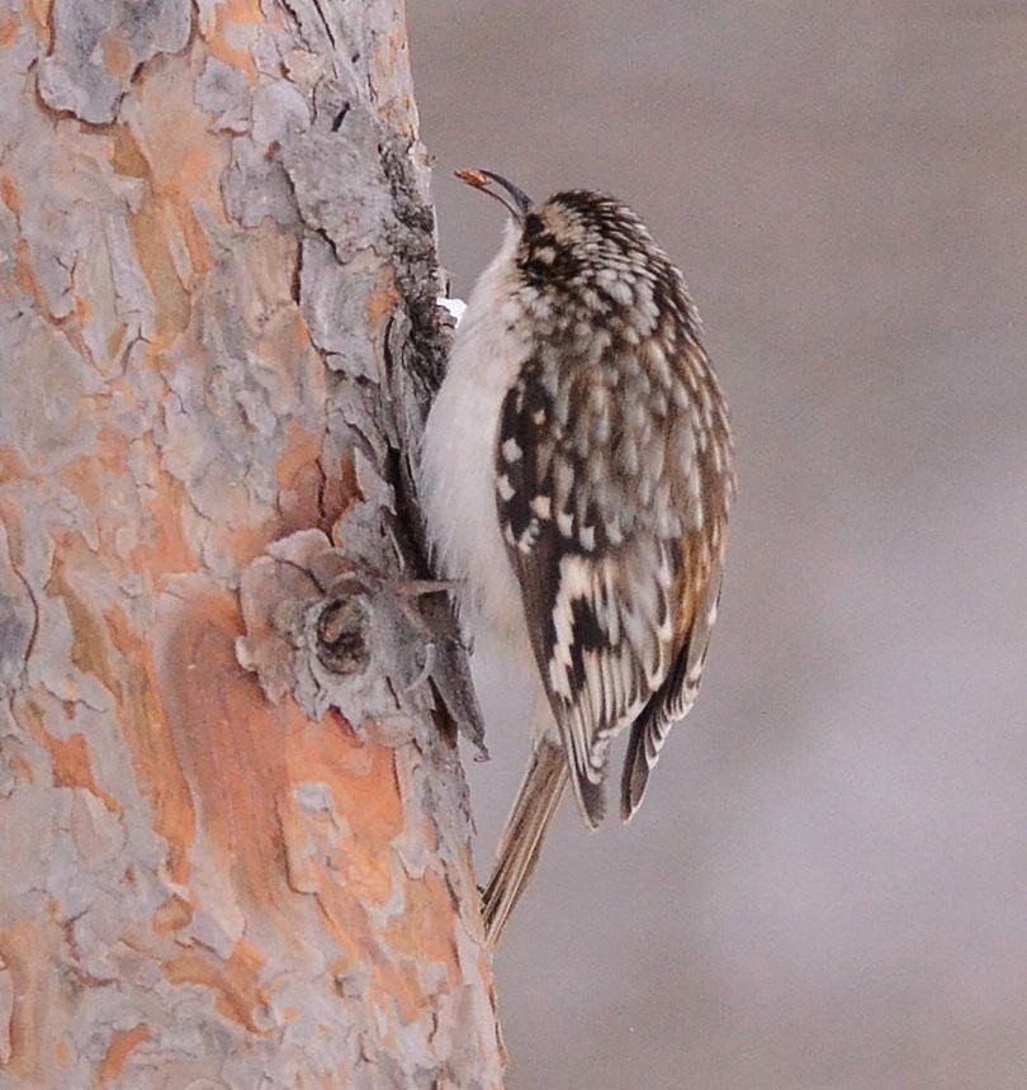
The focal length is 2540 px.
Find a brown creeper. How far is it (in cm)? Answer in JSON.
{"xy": [580, 493], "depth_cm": 38.2}
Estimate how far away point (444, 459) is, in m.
0.371
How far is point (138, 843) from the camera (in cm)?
32.9
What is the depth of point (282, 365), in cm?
34.6
